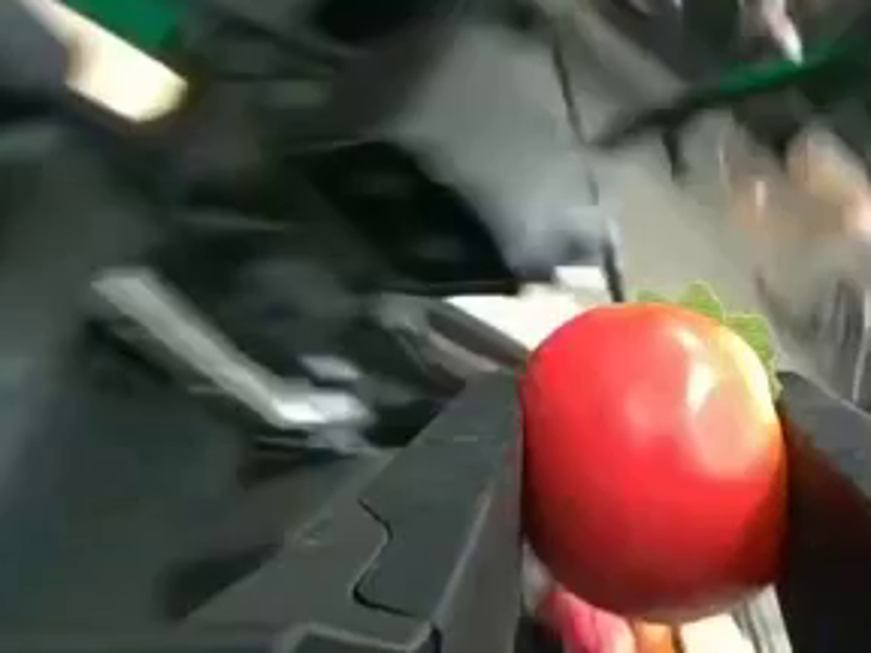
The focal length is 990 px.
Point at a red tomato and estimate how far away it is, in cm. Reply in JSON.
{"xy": [657, 467], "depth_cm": 9.1}
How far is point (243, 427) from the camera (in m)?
0.211
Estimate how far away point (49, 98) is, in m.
0.170
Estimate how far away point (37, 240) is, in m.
0.160
